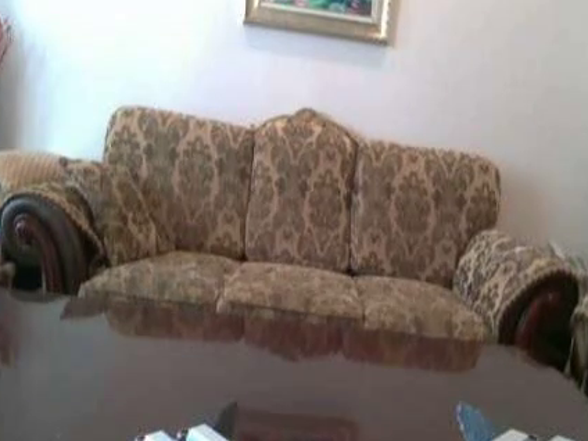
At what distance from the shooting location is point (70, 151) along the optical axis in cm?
270.3

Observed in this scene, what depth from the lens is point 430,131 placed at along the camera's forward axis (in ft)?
8.54

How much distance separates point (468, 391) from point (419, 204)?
1304mm

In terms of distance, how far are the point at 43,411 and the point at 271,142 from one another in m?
1.69

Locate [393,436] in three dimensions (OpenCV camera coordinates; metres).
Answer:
(0.197, 0.321, 0.865)

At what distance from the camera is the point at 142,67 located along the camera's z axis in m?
2.65

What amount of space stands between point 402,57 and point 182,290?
1603mm

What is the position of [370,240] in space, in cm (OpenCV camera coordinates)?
(39.6, 7.9, 230.2)

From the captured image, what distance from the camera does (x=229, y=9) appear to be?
2615 mm

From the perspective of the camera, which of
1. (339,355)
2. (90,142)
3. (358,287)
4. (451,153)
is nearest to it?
(339,355)

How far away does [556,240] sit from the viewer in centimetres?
259.6

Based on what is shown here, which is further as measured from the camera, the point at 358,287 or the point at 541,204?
the point at 541,204

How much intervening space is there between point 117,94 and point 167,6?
1.545ft

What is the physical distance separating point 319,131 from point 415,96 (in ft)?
2.03

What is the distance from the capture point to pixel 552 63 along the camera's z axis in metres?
2.55

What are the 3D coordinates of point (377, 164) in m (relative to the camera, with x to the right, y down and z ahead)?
(0.438, -0.217, 2.350)

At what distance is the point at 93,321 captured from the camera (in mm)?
1261

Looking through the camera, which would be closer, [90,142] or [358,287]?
[358,287]

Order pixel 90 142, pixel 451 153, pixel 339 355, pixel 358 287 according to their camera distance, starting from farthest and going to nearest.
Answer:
pixel 90 142 > pixel 451 153 > pixel 358 287 > pixel 339 355

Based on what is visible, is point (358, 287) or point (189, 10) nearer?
point (358, 287)

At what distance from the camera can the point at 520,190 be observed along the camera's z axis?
2.60m

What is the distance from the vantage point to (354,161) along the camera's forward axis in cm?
238.9

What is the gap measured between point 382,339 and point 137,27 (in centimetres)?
204.1
